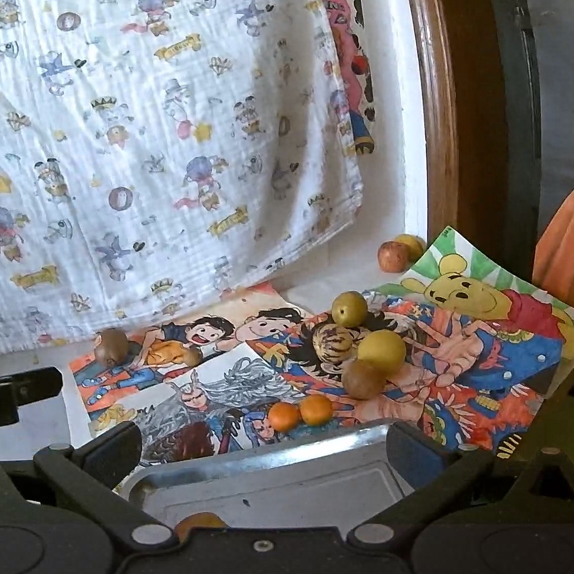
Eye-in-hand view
Q1. Give me the width of the brown fruit at x=362, y=381, please.
A1. 5.2 centimeters

Q2. How distant is the brown fruit at x=362, y=381 from the cartoon-printed cloth at x=71, y=159?
A2. 47.8 centimeters

Q3. Depth check: which is nearer the camera, the brown fruit at x=362, y=381 or the metal tray?
A3. the metal tray

